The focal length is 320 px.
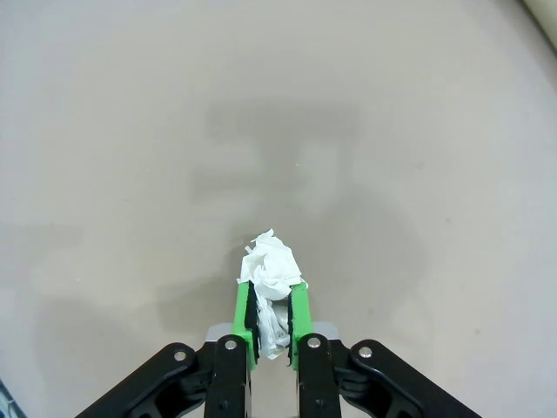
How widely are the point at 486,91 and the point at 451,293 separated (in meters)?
0.13

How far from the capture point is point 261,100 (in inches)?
6.11

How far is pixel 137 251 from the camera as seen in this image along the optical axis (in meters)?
0.16

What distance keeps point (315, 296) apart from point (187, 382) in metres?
0.10

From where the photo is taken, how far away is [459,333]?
178mm

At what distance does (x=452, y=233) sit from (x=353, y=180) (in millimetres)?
70

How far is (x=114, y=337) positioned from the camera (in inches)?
6.76

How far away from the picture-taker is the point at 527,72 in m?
0.15

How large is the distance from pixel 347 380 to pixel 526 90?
214 mm

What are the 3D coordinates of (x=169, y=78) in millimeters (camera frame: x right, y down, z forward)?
(-59, -74, 152)

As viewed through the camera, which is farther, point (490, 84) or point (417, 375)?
point (490, 84)

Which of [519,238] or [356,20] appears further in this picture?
[519,238]

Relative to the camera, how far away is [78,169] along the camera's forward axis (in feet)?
0.51

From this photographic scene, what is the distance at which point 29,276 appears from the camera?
165 millimetres

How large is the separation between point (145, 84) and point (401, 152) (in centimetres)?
14.4

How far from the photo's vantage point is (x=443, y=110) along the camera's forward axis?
15.8 centimetres

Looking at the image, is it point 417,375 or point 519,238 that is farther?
point 519,238

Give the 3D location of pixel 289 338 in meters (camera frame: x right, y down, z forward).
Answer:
(0.004, 0.054, 0.133)

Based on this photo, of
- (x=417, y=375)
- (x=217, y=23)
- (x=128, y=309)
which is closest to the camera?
(x=417, y=375)

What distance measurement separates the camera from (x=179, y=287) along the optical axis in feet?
0.55

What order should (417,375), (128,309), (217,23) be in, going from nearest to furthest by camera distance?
(417,375) < (217,23) < (128,309)

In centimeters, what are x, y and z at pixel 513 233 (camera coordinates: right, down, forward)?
(15.6, 1.2, 17.0)

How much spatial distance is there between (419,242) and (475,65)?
117 millimetres
